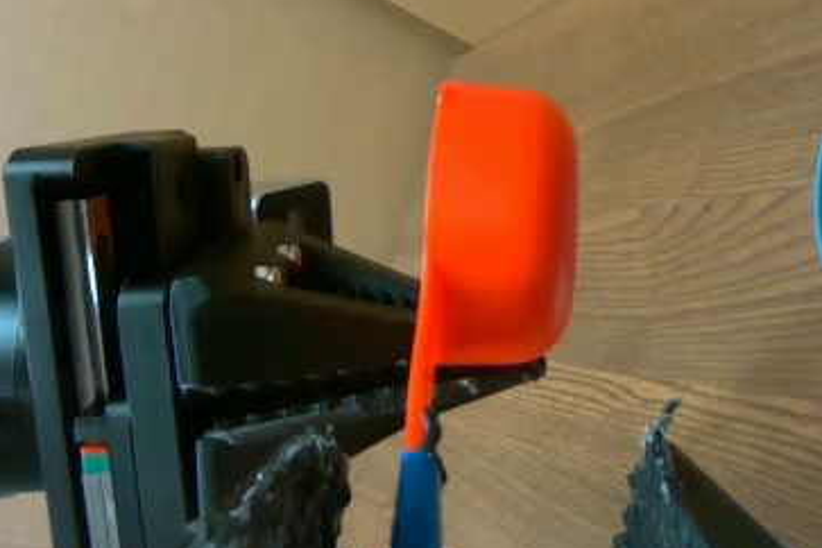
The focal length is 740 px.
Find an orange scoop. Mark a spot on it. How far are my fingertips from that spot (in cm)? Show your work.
Where the fingertips would meet: pixel (492, 475), depth ≈ 9.5 cm
Orange scoop: pixel (497, 272), depth ≈ 11.5 cm
Forward = object depth - fingertip depth = 11.5 - 9.5 = 2.0 cm
Right of the fingertips ≈ 0.1 cm
Down from the fingertips ≈ -2.4 cm
Straight-line distance = √(forward² + right² + down²) = √(2.0² + 0.1² + (-2.4)²) = 3.1 cm
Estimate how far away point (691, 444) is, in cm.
42.3
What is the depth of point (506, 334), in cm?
12.1
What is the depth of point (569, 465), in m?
0.509
